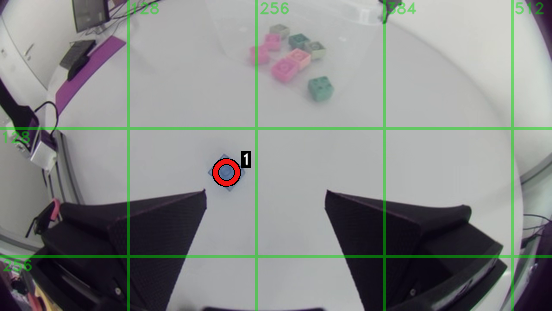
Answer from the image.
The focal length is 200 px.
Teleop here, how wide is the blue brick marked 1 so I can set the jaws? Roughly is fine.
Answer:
about 3 cm
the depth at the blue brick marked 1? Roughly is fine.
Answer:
about 23 cm
